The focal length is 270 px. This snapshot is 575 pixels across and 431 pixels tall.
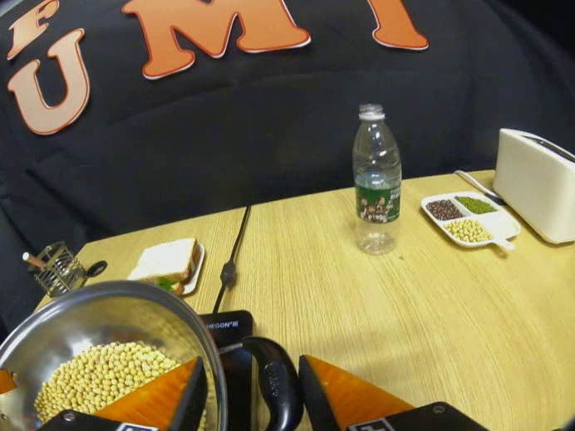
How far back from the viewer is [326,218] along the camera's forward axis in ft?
1.505

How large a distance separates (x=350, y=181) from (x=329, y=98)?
222 millimetres

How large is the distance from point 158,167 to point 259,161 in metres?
0.227

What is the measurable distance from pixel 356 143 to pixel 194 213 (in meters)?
0.440

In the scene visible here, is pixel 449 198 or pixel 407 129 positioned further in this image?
pixel 407 129

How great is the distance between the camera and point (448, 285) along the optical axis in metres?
0.275

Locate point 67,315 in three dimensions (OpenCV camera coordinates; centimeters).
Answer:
(-20.5, 10.1, 16.7)

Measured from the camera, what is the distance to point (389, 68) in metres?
0.475

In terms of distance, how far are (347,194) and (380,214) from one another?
0.687ft

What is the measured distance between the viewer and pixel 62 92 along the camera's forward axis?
1.263 feet

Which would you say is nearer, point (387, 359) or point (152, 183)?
point (387, 359)

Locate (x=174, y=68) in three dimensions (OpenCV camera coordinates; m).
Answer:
(-0.209, -0.350, 0.424)

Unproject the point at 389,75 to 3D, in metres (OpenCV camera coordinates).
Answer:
(0.240, -0.363, 0.484)

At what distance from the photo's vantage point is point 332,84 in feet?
1.604

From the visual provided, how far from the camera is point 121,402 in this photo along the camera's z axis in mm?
69

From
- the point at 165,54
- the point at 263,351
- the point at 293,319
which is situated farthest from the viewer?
the point at 165,54

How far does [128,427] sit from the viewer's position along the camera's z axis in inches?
1.90

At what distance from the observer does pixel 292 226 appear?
453 millimetres

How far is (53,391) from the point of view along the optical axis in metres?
0.118

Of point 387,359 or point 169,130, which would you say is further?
point 169,130

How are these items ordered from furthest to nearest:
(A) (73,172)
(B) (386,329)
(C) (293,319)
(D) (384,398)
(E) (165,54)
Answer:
(A) (73,172) > (E) (165,54) > (C) (293,319) > (B) (386,329) > (D) (384,398)

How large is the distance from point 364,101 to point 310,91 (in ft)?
0.397

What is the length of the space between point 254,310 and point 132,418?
0.236 m
